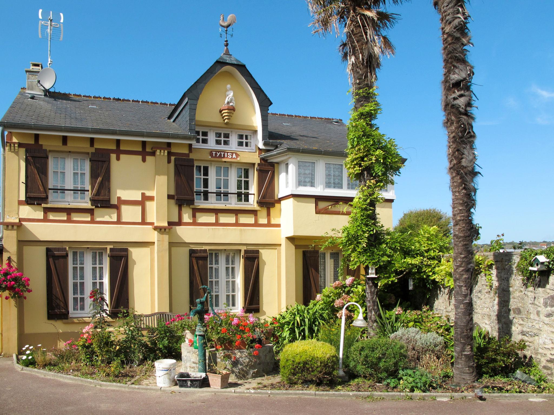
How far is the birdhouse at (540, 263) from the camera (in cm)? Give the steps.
Endpoints: (528, 268), (549, 268)
True size ≈ 35.3 cm
Size in pixels = 549 - 528 = 21 px
Focal length ≈ 520 px
Depth = focal length × true size / size in pixels = 520 × 35.3 / 21 = 874.1 cm
